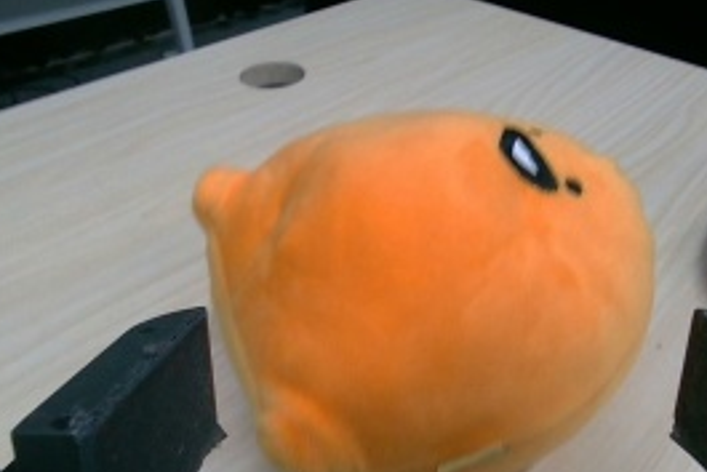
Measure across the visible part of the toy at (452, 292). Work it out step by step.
True size ≈ 12.6 cm
Edge pixels: (234, 358), (650, 233)
Size in pixels = √((650 - 234)² + (358 - 233)²) = 434 px
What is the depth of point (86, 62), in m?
1.844
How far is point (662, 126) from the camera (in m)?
0.385
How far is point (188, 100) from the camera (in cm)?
40.8
